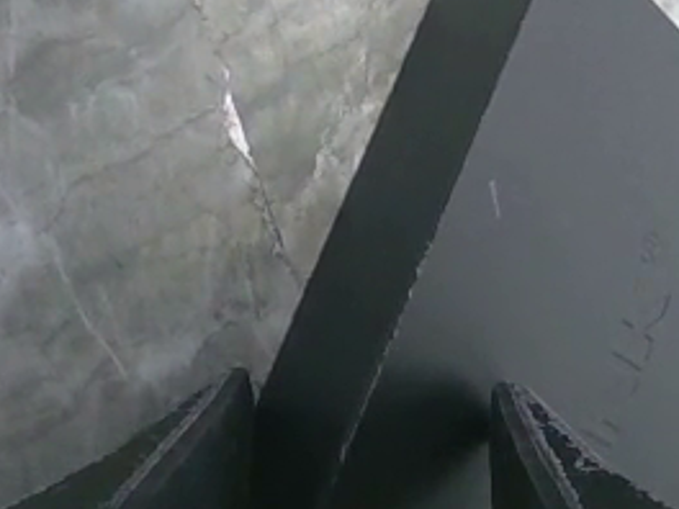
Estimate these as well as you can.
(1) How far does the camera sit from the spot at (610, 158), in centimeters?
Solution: The depth is 16.3 cm.
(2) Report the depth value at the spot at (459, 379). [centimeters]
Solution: That's 14.8 cm.
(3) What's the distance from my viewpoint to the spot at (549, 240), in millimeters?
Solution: I'd estimate 156 mm.
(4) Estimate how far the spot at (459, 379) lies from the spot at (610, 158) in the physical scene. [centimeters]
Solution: ~4.6 cm
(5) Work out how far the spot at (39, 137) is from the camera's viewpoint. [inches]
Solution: The spot at (39, 137) sits about 5.3 in away.
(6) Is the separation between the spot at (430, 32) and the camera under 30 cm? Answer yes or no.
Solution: yes
